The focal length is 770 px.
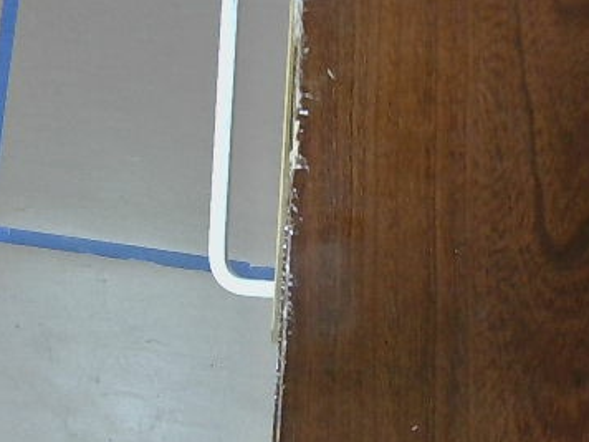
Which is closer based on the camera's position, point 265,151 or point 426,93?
point 426,93

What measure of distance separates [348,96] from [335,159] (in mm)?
24

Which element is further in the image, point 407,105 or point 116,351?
point 116,351

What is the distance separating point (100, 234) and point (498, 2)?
0.306 metres

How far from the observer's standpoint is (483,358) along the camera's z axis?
288 mm

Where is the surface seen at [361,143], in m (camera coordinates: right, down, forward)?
(0.025, -0.029, 0.290)

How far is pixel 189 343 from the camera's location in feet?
1.639

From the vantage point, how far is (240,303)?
500mm

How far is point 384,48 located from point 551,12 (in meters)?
0.064

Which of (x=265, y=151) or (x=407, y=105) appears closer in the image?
(x=407, y=105)

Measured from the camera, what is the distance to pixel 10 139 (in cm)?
50.4

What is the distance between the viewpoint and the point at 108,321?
0.500 metres

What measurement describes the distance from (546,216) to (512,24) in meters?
0.073

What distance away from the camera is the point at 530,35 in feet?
0.962

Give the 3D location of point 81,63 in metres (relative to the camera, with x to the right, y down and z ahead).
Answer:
(-0.140, -0.103, 0.506)

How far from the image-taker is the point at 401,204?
11.39 inches

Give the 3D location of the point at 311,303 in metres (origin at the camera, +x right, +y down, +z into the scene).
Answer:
(0.006, 0.031, 0.287)

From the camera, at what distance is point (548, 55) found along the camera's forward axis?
0.293 meters

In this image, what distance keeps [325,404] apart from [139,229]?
0.829ft

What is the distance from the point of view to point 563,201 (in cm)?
29.1

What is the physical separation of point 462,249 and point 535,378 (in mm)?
56
